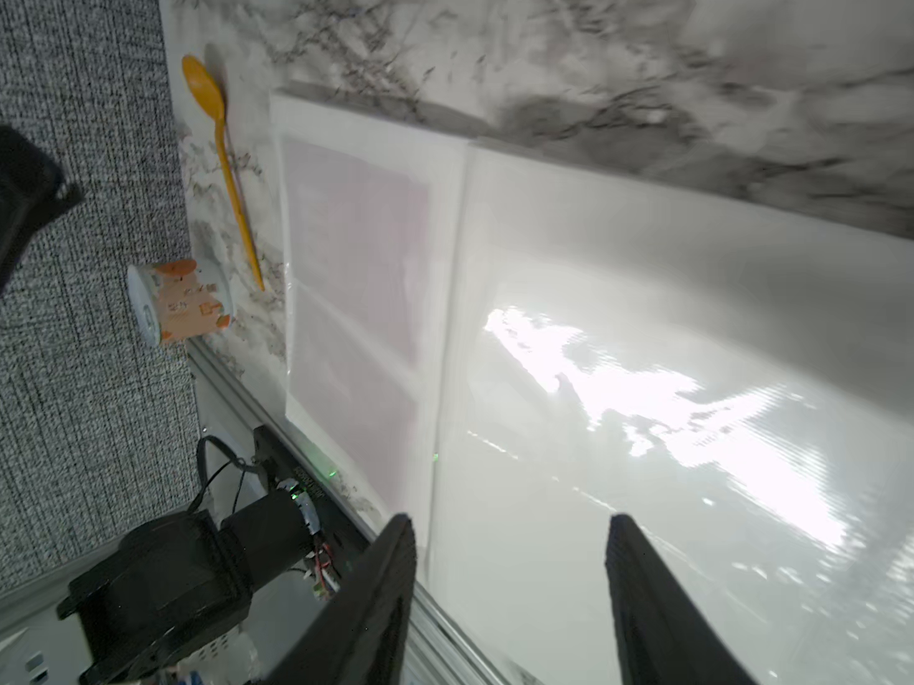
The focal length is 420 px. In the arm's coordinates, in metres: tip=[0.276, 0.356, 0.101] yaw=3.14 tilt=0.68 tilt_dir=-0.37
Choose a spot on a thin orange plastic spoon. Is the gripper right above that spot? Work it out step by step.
Thin orange plastic spoon: pixel (223, 149)
Going straight down, the gripper lands at: (641, 412)
Offset right in the picture ≈ -0.371 m
Offset up in the picture ≈ 0.108 m
Picture right, in the arm's axes = (cos(yaw), sin(yaw)) = (cos(3.14), sin(3.14)) = (-1.000, 0.002)
Picture up, in the arm's axes = (-sin(yaw), cos(yaw)) = (-0.002, -1.000)
Move = offset right * picture right + offset up * picture up = -0.371 * (-1.000, 0.002) + 0.108 * (-0.002, -1.000) = (0.371, -0.109) m
New position = tip + move = (0.276, 0.356) + (0.371, -0.109) = (0.647, 0.247) m
Distance to move = sqrt(0.371^2 + (-0.109)^2) = 0.387 m
Lined up (within 0.02 m)? 0.387 >= 0.02, so no
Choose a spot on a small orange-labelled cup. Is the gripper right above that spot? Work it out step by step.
Small orange-labelled cup: pixel (178, 305)
Going straight down, the gripper lands at: (641, 412)
Offset right in the picture ≈ -0.426 m
Offset up in the picture ≈ -0.020 m (measured parallel to the ground, though from here the point appears above the landing spot)
Picture right, in the arm's axes = (cos(yaw), sin(yaw)) = (cos(3.14), sin(3.14)) = (-1.000, 0.002)
Picture up, in the arm's axes = (-sin(yaw), cos(yaw)) = (-0.002, -1.000)
Move = offset right * picture right + offset up * picture up = -0.426 * (-1.000, 0.002) + (-0.020) * (-0.002, -1.000) = (0.426, 0.019) m
New position = tip + move = (0.276, 0.356) + (0.426, 0.019) = (0.702, 0.375) m
Distance to move = sqrt(0.426^2 + 0.019^2) = 0.426 m
Lined up (within 0.02 m)? 0.426 >= 0.02, so no
